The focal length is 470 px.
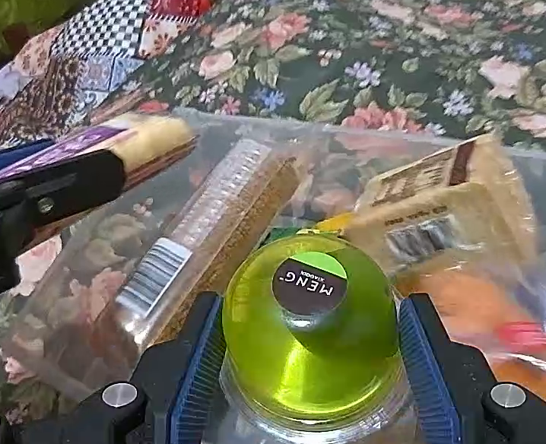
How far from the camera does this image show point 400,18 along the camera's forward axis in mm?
438

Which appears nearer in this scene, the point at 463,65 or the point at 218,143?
the point at 218,143

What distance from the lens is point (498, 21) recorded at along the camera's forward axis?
1.474 ft

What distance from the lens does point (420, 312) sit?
0.330 ft

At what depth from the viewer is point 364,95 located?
1.052 feet

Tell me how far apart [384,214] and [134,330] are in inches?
4.34

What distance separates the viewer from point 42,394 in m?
0.250

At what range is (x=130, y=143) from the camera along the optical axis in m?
0.170

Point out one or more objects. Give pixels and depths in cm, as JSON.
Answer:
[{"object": "beige boxed snack", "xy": [445, 183], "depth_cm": 17.3}, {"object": "green jelly cup", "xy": [312, 335], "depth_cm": 10.3}, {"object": "tan cracker pack", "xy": [232, 214], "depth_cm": 18.6}]

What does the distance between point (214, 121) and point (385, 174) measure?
0.314 feet

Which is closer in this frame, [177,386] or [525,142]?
[177,386]

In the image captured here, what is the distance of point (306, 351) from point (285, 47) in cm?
31.4

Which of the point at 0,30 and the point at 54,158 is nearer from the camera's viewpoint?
the point at 54,158

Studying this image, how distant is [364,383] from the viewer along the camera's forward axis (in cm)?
11.2

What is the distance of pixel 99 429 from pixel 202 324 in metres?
0.036

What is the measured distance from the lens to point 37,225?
12.9 centimetres

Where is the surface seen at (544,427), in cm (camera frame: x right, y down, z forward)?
(4.3, 3.4, 6.2)

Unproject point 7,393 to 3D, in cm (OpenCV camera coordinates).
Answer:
(-17.1, 11.1, 25.3)
